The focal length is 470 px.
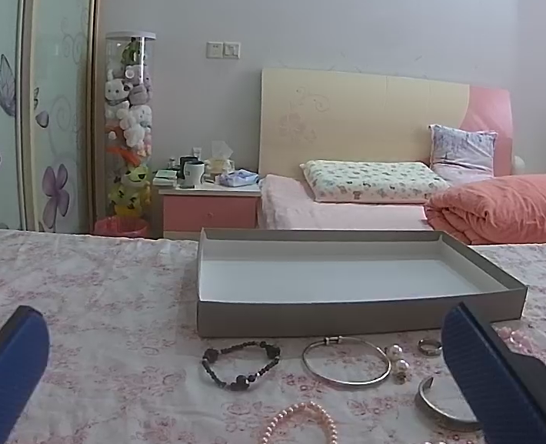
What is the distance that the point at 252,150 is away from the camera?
2.422m

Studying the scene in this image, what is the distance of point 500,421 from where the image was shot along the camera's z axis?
8.2 centimetres

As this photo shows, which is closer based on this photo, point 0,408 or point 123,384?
point 0,408

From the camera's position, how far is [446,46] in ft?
7.818

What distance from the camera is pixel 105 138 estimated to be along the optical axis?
2140 millimetres

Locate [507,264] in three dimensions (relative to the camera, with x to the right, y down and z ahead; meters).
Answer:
(0.318, 0.063, 0.586)

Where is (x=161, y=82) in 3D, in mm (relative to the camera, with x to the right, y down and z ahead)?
(-566, -702, 2279)

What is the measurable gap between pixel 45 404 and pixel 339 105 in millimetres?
2245

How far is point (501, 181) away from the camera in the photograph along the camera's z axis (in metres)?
1.541

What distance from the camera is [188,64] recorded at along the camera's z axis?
7.446 feet

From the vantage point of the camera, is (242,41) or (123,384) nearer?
(123,384)

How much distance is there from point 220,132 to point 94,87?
697 mm

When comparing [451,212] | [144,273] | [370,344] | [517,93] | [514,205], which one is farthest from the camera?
[517,93]

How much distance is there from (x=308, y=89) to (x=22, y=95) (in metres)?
1.395

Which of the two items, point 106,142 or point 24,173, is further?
point 106,142

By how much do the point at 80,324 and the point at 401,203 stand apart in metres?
1.823

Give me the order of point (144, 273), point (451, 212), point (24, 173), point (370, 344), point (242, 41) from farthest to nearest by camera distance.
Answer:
point (242, 41)
point (451, 212)
point (24, 173)
point (144, 273)
point (370, 344)

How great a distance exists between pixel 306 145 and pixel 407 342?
2.040 metres

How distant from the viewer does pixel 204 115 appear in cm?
234.9

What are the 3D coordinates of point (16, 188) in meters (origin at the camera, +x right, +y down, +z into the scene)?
(-0.884, -0.100, 1.461)

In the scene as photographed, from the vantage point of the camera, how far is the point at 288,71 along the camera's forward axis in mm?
2281

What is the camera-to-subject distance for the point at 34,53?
1.411 meters

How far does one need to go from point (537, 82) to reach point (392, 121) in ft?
3.505
